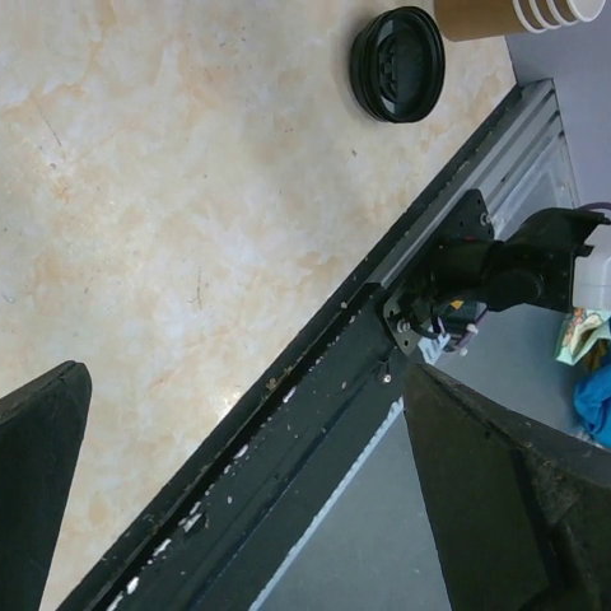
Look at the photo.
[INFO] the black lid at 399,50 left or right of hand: right
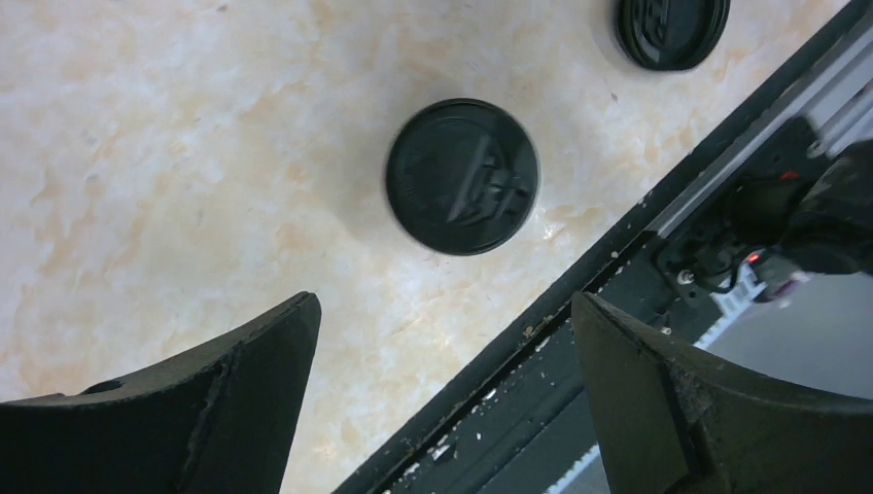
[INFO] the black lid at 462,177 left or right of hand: right
